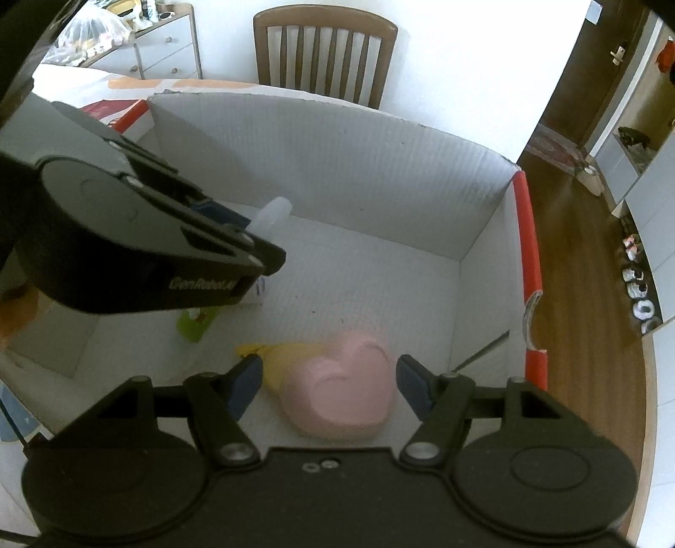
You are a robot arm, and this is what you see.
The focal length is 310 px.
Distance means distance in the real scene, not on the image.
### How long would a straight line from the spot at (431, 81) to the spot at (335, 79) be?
32.6 cm

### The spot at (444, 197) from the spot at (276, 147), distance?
Approximately 12.4 cm.

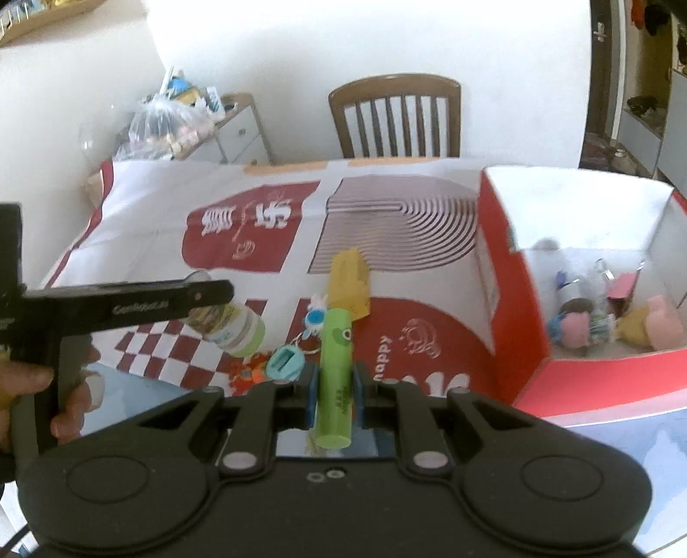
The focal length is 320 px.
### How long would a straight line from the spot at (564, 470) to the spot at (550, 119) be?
130.8 cm

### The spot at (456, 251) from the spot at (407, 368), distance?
Approximately 16.1 cm.

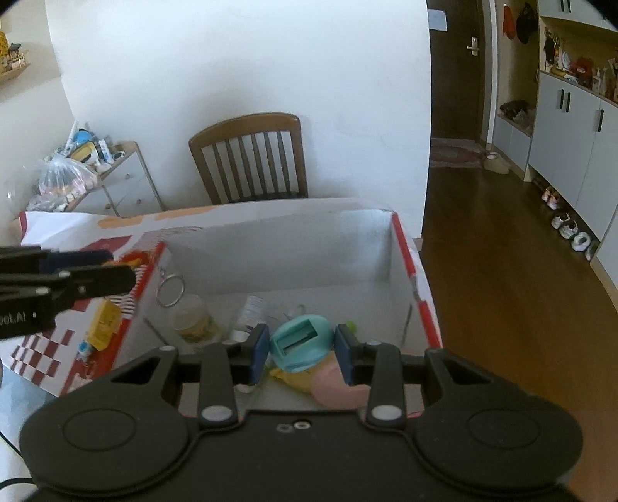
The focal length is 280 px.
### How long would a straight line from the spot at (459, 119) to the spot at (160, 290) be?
293.2 cm

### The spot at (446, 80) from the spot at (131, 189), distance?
Approximately 263.3 cm.

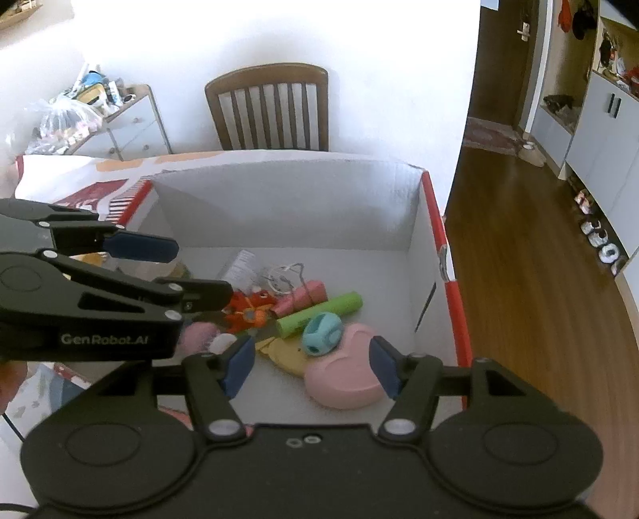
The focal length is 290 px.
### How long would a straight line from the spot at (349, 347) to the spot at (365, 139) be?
106.2 cm

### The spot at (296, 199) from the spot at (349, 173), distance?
Approximately 5.9 cm.

